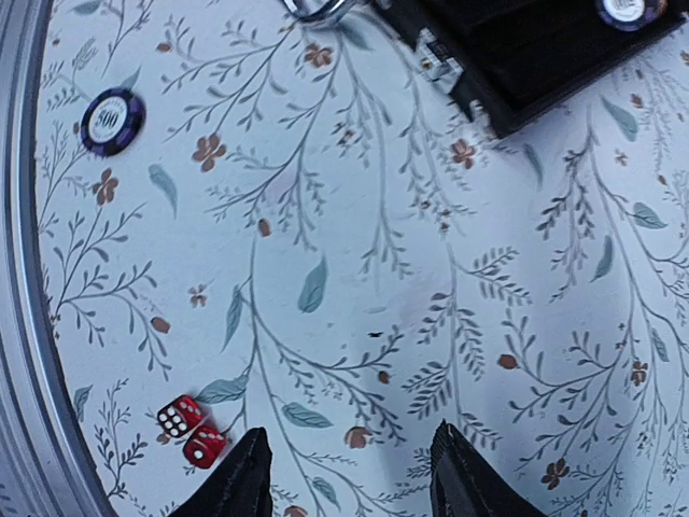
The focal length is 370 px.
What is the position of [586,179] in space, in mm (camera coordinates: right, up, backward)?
(128, 41, -165)

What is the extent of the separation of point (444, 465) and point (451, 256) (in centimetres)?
10.1

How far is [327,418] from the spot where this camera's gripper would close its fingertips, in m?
0.070

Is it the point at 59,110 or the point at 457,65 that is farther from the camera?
the point at 59,110

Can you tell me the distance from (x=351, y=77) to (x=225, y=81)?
0.065 m

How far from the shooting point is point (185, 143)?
0.544 feet

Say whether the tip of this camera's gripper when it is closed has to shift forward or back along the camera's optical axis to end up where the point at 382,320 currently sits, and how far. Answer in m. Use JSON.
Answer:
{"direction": "forward", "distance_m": 0.068}

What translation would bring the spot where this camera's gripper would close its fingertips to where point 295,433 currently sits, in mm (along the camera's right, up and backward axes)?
(-25, -31, -65)

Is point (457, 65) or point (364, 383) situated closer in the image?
point (457, 65)

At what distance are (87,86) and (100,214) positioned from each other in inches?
3.37

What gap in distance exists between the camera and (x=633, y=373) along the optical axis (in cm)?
15.9

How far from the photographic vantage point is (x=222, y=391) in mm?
159

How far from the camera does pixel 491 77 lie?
0.132 metres

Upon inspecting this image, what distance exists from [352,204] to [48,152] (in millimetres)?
188

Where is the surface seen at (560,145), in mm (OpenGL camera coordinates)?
(113, 58, -166)

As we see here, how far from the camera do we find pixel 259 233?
163 millimetres

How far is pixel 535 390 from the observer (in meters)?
0.159

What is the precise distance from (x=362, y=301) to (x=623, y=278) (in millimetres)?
146

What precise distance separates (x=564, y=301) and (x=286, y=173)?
0.150 meters

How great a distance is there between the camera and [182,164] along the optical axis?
0.542 ft

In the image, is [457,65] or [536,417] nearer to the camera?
[457,65]

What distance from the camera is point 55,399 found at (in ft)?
0.519

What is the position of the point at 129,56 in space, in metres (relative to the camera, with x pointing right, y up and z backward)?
(-0.128, 0.118, -0.169)

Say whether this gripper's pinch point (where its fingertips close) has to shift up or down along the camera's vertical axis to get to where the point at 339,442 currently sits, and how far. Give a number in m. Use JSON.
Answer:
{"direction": "down", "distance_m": 0.035}

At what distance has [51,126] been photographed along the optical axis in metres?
0.167
